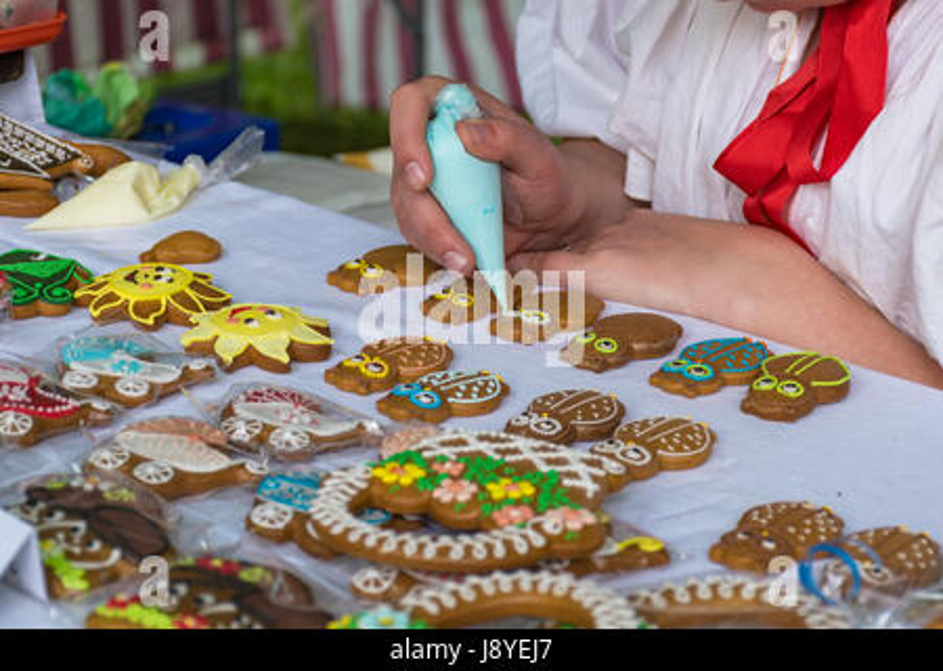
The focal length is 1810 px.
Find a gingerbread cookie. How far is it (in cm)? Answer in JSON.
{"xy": [472, 500], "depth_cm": 80.5}
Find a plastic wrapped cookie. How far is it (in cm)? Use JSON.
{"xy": [218, 600], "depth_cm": 76.2}
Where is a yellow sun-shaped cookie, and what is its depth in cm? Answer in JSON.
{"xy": [151, 296], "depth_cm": 104.3}
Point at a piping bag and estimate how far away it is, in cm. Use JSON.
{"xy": [147, 189], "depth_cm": 125.1}
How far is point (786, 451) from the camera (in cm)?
91.2
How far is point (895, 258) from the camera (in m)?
1.07
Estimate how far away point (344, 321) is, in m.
1.07
